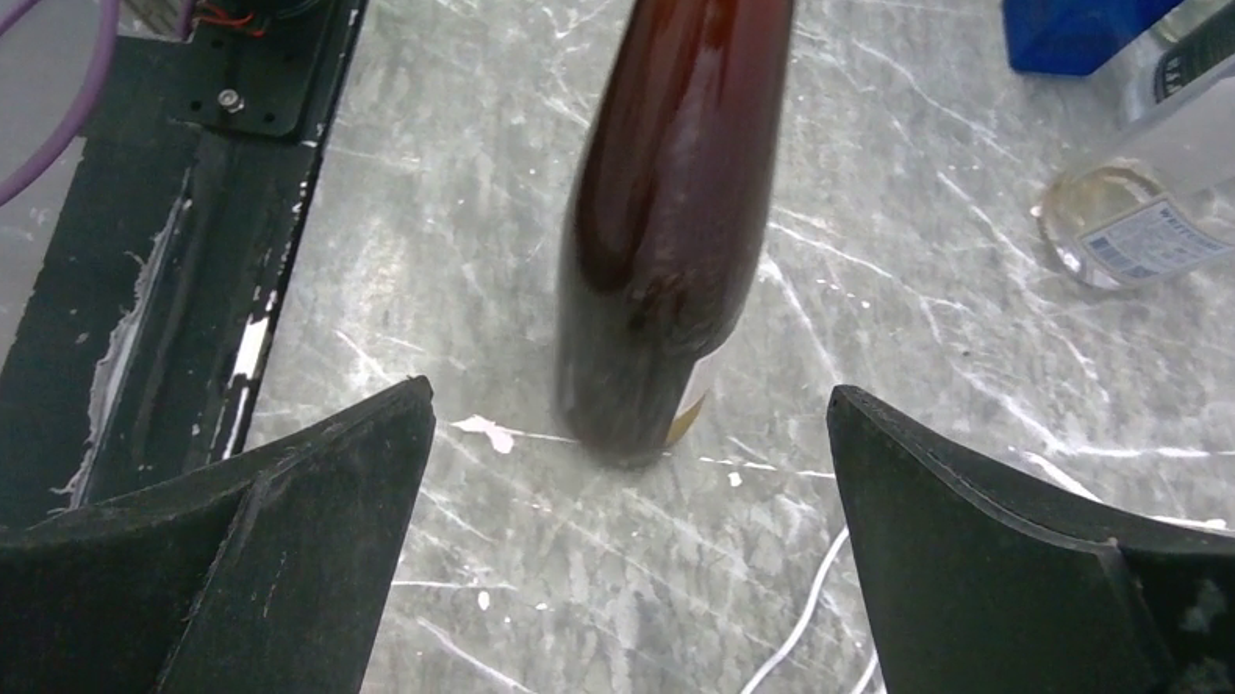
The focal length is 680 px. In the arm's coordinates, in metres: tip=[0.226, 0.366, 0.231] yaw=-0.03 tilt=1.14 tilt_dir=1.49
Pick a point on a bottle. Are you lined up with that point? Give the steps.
Bottle: pixel (1185, 197)
Going straight down, the gripper lands at: (601, 459)
Offset right in the picture ≈ 0.299 m
Offset up in the picture ≈ 0.129 m
Picture right, in the arm's axes = (cos(yaw), sin(yaw)) = (cos(-0.03), sin(-0.03)) = (1.000, -0.030)
Picture up, in the arm's axes = (-sin(yaw), cos(yaw)) = (0.030, 1.000)
Move = offset right × picture right + offset up × picture up = 0.299 × (1.000, -0.030) + 0.129 × (0.030, 1.000) = (0.303, 0.120) m
Target = tip + move = (0.226, 0.366) + (0.303, 0.120) = (0.529, 0.486) m
Length of the move = √(0.303² + 0.120²) = 0.326 m
Lined up (within 0.02 m)? 0.326 ≥ 0.02, so no
